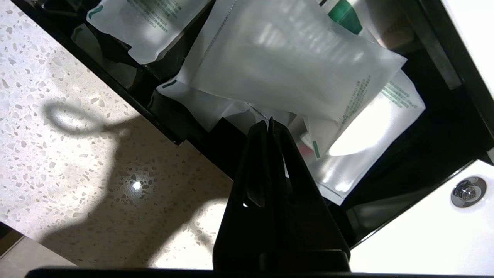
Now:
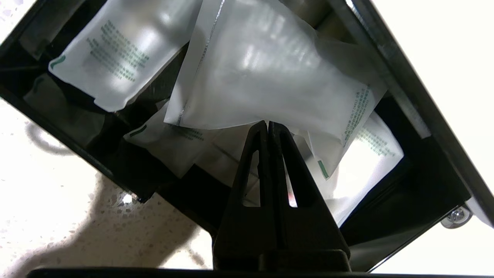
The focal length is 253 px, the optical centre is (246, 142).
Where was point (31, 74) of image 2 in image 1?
[72, 22]
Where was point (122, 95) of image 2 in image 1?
[154, 46]
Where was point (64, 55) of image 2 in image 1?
[101, 5]
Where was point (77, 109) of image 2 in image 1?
[113, 58]
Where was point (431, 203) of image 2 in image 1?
[452, 157]
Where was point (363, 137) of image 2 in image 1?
[385, 90]
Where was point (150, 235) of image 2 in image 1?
[174, 193]
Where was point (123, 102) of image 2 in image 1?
[155, 55]
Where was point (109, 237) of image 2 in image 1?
[135, 194]
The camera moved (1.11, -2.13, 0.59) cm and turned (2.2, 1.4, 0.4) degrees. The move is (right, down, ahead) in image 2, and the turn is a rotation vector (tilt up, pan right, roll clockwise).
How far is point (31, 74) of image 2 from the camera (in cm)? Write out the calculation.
Match in image 1: (72, 22)
Lens distortion: small
Corrected for the turn = (72, 22) rotated by (-2.2, -1.4, -0.4) degrees = (65, 33)
Shift in y = 33 - 74 = -41 px
Pixels from centre = 33 - 142 = -109 px
Depth = (focal length × move down - pixels from centre × move ahead) / shift = (253 × (-2.13) - (-109) × 0.59) / (-41) = (-538.89 - (-64.31)) / (-41) = -474.58 / (-41) = 11.6 cm
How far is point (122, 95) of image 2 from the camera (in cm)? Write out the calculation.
Match in image 1: (154, 46)
Lens distortion: small
Corrected for the turn = (154, 46) rotated by (-2.2, -1.4, -0.4) degrees = (148, 57)
Shift in y = 57 - 95 = -38 px
Pixels from centre = 57 - 142 = -85 px
Depth = (focal length × move down - pixels from centre × move ahead) / shift = (253 × (-2.13) - (-85) × 0.59) / (-38) = (-538.89 - (-50.15)) / (-38) = -488.74 / (-38) = 12.9 cm
